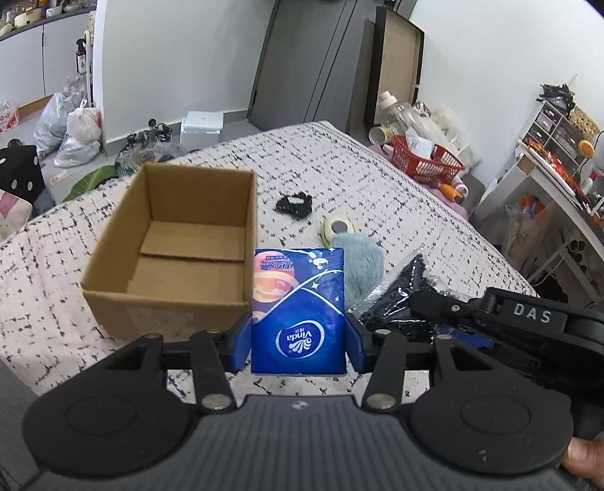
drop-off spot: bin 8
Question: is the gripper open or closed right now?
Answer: it's closed around a blue pack, with a finger on each side.

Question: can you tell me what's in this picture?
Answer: a black gripper is holding a blue tissue pack over a table or bed with a black and white patterned cover, with an open cardboard box, a red basket and other odds and ends around it.

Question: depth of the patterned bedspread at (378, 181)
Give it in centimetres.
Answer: 58.0 centimetres

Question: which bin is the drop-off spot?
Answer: bin 8

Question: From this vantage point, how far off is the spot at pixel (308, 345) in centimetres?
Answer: 12.8 centimetres

